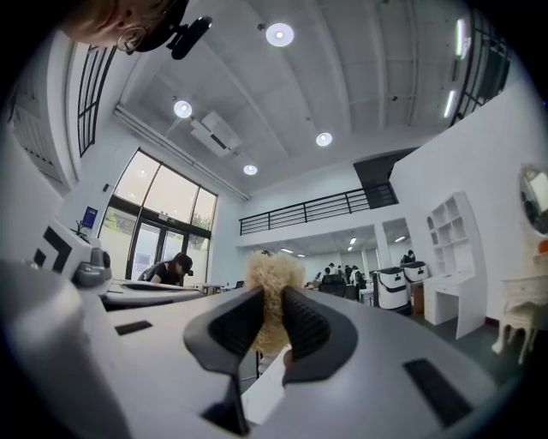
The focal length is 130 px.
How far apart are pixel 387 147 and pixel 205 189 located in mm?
7101

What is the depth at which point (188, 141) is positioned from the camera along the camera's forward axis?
359.5cm

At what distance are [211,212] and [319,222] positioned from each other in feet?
13.330

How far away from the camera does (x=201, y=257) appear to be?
410.8cm

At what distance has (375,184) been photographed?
364.1cm

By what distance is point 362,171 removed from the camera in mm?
3977

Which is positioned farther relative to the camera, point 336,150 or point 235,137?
point 336,150

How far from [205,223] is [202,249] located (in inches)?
38.03

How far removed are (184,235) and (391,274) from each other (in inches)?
219.39

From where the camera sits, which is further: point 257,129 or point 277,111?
point 257,129

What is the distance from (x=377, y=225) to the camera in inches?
121.93

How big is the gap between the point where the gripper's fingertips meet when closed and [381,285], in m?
3.161

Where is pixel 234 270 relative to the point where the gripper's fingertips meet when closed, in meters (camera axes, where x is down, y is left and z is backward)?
(1.831, 1.622, -4.696)

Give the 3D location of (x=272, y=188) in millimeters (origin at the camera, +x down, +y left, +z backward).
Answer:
(-1500, 123, -5516)

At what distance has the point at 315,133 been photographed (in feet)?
13.767

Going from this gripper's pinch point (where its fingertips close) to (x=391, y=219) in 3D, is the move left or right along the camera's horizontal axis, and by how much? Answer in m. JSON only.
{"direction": "right", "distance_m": 3.264}

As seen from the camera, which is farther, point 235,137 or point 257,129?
point 257,129

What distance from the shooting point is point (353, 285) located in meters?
4.210

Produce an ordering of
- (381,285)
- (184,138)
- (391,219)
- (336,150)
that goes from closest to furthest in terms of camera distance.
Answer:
1. (381,285)
2. (391,219)
3. (184,138)
4. (336,150)

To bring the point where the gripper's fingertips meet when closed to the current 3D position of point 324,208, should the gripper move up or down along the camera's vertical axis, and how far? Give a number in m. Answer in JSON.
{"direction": "up", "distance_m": 0.521}

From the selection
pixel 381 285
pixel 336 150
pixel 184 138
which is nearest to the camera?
pixel 381 285

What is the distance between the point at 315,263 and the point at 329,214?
3.750 m

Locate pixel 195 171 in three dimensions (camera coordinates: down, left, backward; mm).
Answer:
(-1820, 2862, -4035)

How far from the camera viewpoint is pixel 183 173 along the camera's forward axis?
12.554 ft

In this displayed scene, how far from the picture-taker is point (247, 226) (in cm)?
547.0

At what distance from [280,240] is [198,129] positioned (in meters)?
4.347

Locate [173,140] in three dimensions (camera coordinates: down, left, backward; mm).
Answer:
(-2649, 3278, -3091)
